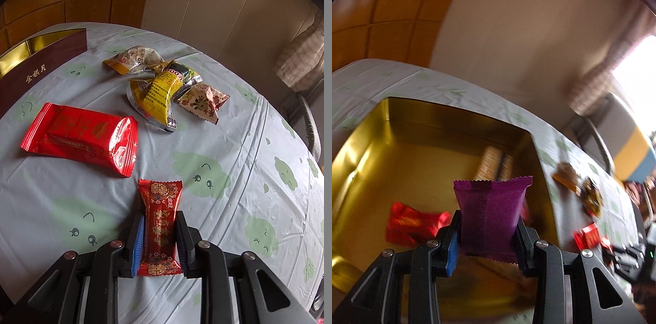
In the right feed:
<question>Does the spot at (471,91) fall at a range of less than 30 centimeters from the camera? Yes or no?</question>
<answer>no</answer>
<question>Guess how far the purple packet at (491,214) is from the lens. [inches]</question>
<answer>About 3.4 inches.</answer>
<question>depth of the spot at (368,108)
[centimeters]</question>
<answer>22.2 centimeters from the camera.</answer>
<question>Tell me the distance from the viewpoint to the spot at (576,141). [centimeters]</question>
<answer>It's roughly 109.6 centimeters from the lens.</answer>
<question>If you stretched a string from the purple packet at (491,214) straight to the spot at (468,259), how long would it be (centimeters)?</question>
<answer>Close to 10.8 centimeters.</answer>
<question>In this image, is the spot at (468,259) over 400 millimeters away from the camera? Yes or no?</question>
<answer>no</answer>
